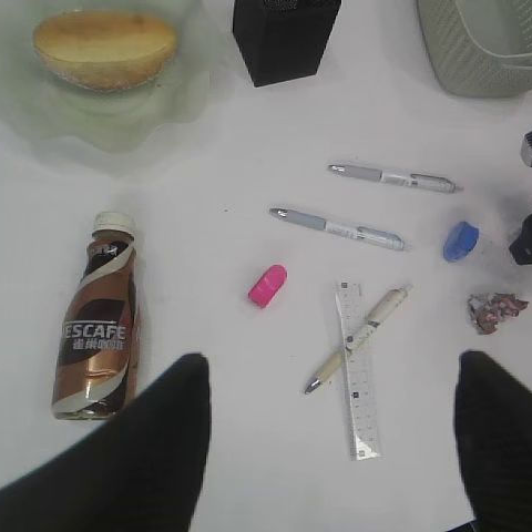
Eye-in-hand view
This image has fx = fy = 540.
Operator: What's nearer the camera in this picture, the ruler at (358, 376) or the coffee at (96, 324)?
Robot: coffee
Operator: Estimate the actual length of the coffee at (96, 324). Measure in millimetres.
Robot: 163
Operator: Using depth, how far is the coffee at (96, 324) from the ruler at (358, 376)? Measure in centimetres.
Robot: 22.7
